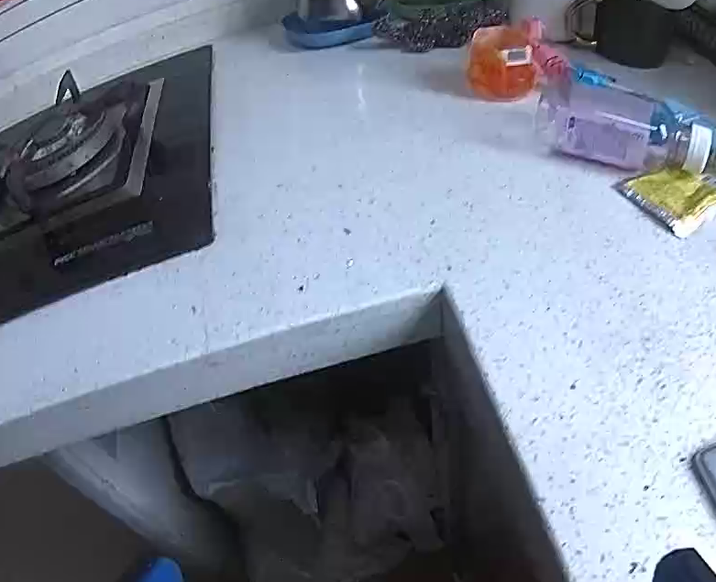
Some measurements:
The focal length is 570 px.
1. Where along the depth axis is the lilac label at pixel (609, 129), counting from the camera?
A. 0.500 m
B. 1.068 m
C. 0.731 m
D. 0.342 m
D
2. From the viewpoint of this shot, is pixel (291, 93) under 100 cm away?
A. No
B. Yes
B
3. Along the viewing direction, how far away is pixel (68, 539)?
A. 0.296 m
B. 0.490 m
B
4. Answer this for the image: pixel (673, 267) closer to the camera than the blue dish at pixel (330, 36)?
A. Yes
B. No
A
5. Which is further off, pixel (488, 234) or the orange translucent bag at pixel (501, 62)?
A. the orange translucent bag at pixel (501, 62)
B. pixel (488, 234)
A
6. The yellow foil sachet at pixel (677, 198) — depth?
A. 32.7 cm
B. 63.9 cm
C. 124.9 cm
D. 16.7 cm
A
